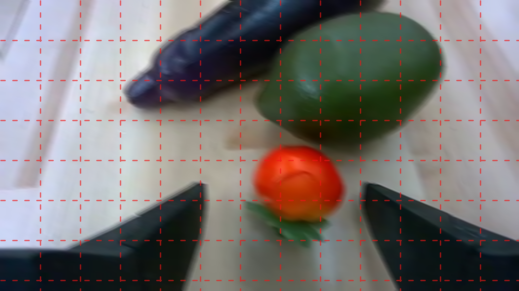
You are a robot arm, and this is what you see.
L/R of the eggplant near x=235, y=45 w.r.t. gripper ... left
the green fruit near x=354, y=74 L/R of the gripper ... right
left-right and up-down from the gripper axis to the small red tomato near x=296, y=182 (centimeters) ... right by 0.2; up by 1.4
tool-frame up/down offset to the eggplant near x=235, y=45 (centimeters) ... up by 5.9
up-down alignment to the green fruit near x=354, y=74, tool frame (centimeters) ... up by 4.8
